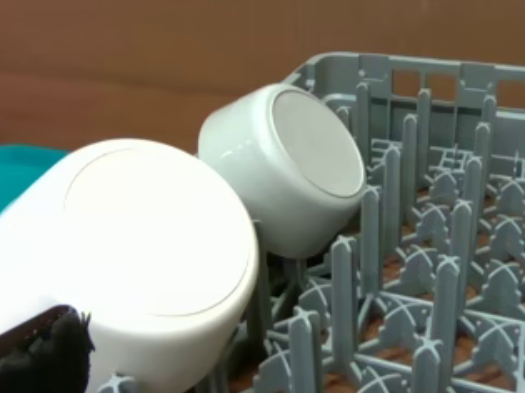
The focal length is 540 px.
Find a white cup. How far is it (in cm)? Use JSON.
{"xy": [120, 240], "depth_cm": 21.5}
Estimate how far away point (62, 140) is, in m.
0.60
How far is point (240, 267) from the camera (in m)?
0.23
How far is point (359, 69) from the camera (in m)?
0.51
